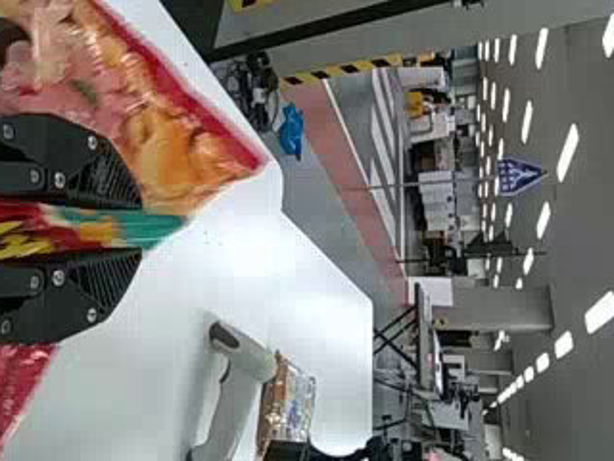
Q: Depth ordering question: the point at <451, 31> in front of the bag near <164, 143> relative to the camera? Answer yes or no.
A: No
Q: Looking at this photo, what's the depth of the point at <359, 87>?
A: Maybe 5.45 meters.
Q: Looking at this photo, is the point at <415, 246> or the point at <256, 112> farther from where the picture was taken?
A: The point at <415, 246> is farther.
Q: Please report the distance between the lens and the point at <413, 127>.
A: Roughly 8.94 meters from the viewpoint.
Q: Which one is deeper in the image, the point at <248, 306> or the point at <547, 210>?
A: Probably the point at <547, 210>.
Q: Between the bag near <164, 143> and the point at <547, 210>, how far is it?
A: Straight line: 8.12 meters.
